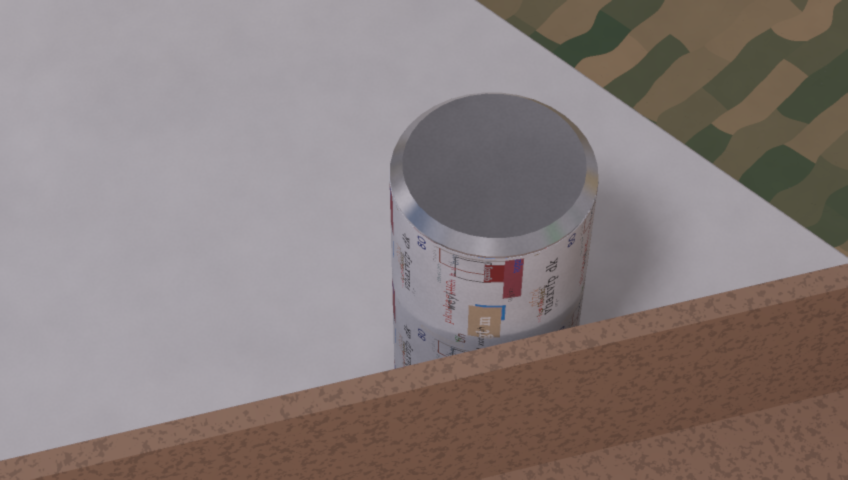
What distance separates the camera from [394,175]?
53.8 centimetres

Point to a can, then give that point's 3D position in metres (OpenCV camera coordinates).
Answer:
(488, 225), at (0.020, -0.004, 0.524)

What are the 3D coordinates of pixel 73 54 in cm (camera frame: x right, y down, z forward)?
(-14.9, -7.9, 72.8)

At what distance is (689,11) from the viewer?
1723 millimetres

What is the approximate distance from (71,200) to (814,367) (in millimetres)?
295

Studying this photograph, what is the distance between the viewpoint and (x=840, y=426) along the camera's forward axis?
61.9 centimetres

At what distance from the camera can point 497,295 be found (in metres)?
0.539

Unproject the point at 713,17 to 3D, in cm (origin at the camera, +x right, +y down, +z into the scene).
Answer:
(29.0, -22.3, 171.8)

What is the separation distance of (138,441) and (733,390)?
0.691 ft

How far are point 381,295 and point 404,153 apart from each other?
12.6cm

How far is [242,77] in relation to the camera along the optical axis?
2.365ft

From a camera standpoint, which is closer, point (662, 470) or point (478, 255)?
point (478, 255)

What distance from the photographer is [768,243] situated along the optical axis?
67.0cm

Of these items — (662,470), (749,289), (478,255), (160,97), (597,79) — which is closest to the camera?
(478,255)

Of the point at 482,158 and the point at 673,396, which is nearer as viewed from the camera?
the point at 482,158

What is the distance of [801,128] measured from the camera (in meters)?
1.634

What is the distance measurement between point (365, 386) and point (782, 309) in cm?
14.1

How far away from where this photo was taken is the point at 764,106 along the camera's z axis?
1650 millimetres
